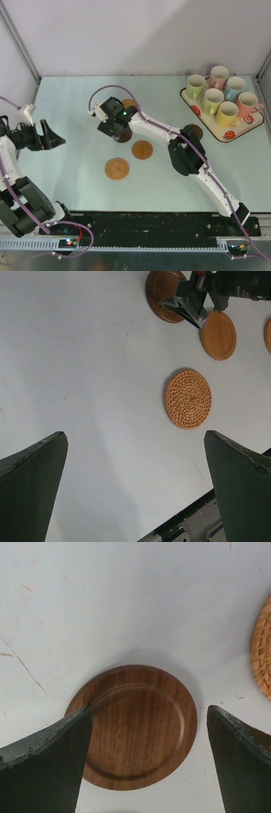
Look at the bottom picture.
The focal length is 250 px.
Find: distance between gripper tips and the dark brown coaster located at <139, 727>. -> 2.0 cm
